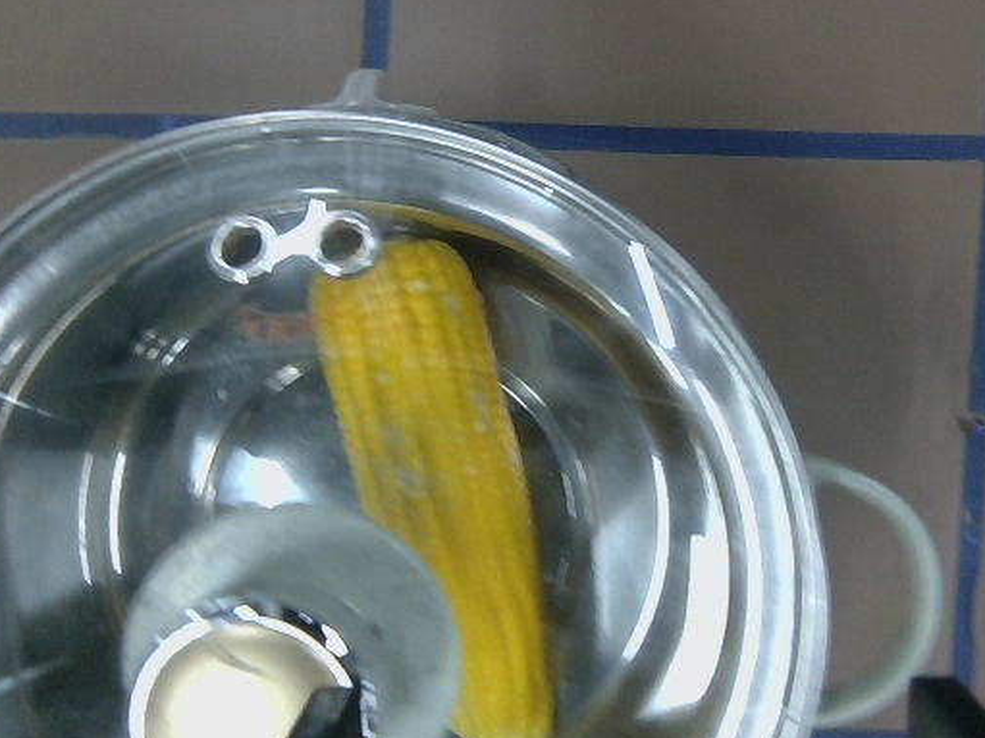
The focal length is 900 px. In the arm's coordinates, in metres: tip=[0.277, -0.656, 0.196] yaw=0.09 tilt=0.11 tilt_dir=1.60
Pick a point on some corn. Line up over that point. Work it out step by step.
Corn: at (407, 357)
Where the gripper would land: (596, 544)
Error right in the picture ≈ -0.053 m
Error up in the picture ≈ 0.065 m
Picture right, in the arm's axes = (cos(yaw), sin(yaw)) = (cos(0.09), sin(0.09)) = (0.996, 0.090)
Picture up, in the arm's axes = (-sin(yaw), cos(yaw)) = (-0.090, 0.996)
Move = error right × picture right + error up × picture up = -0.053 × (0.996, 0.090) + 0.065 × (-0.090, 0.996) = (-0.059, 0.060) m
New position = tip + move = (0.277, -0.656) + (-0.059, 0.060) = (0.218, -0.596) m
Distance to move = √((-0.059)² + 0.060²) = 0.084 m
Lined up to begin with (within 0.02 m)? 0.084 ≥ 0.02, so no
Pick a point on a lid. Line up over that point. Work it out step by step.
Lid: at (141, 405)
Where the gripper would land: (596, 544)
Error right in the picture ≈ -0.144 m
Error up in the picture ≈ 0.053 m
Picture right, in the arm's axes = (cos(yaw), sin(yaw)) = (cos(0.09), sin(0.09)) = (0.996, 0.090)
Picture up, in the arm's axes = (-sin(yaw), cos(yaw)) = (-0.090, 0.996)
Move = error right × picture right + error up × picture up = -0.144 × (0.996, 0.090) + 0.053 × (-0.090, 0.996) = (-0.148, 0.040) m
New position = tip + move = (0.277, -0.656) + (-0.148, 0.040) = (0.129, -0.616) m
Distance to move = √((-0.148)² + 0.040²) = 0.153 m
Lined up to begin with (within 0.02 m)? 0.153 ≥ 0.02, so no
